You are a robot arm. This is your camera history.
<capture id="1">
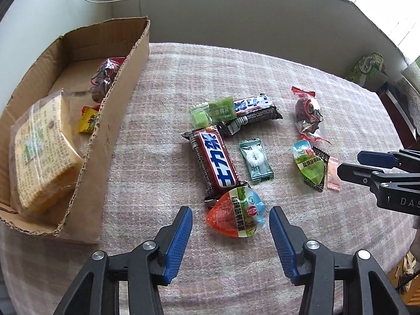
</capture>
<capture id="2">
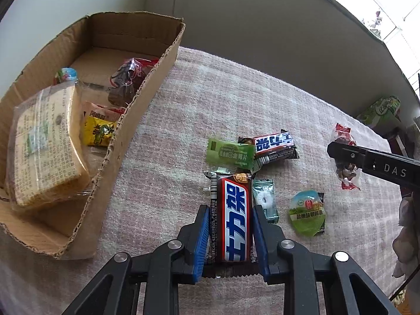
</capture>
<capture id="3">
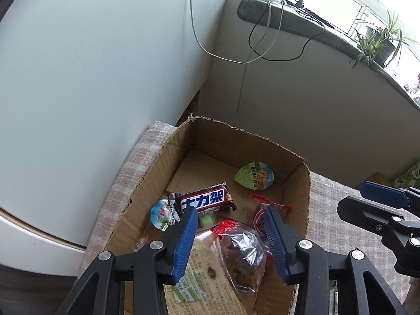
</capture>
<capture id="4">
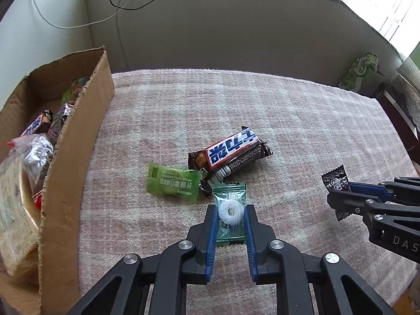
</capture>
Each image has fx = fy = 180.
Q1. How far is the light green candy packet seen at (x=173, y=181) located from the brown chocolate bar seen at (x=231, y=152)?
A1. 5.6 cm.

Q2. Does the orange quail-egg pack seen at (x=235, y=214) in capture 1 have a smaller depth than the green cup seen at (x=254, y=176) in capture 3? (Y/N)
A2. Y.

